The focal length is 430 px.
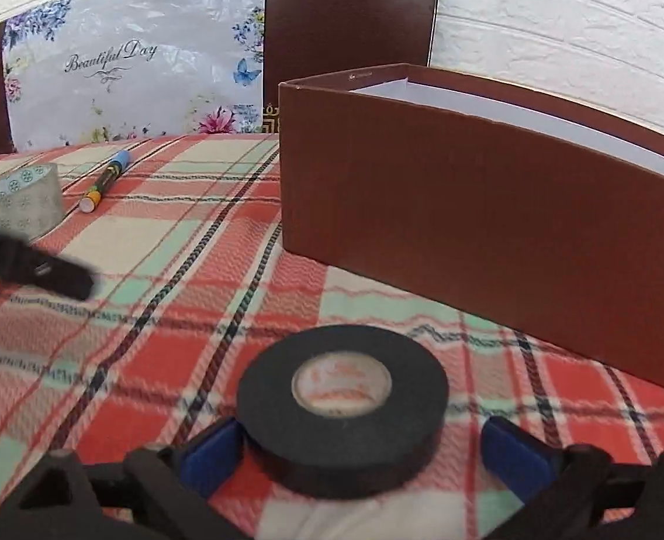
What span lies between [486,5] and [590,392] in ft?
1.576

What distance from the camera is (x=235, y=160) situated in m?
0.419

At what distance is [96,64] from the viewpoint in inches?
20.00

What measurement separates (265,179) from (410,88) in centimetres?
14.7

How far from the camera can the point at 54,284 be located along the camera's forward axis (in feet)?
0.446

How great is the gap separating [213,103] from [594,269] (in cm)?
50.0

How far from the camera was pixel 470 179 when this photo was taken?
183 mm

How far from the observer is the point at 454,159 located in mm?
182

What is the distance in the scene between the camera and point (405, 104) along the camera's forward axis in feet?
0.597

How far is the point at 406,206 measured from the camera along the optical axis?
20.7cm

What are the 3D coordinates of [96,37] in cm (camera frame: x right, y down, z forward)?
(-33.6, -33.9, 48.8)

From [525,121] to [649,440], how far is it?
25.5 centimetres

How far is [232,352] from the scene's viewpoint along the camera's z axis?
0.186m

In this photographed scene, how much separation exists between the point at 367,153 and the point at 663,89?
534 mm

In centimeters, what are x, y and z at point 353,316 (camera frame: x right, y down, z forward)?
(1.1, 2.3, 21.0)

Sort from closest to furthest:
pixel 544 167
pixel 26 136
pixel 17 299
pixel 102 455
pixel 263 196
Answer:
pixel 102 455
pixel 544 167
pixel 17 299
pixel 263 196
pixel 26 136

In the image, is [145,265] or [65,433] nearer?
[65,433]

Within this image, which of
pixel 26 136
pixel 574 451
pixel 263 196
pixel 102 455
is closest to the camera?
pixel 574 451

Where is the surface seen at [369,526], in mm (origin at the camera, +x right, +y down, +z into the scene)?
(10, 75, 112)

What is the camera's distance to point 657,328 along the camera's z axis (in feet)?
0.526

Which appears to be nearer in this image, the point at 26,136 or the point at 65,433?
the point at 65,433

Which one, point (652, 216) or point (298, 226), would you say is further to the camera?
point (298, 226)

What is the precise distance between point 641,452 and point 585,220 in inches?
3.91
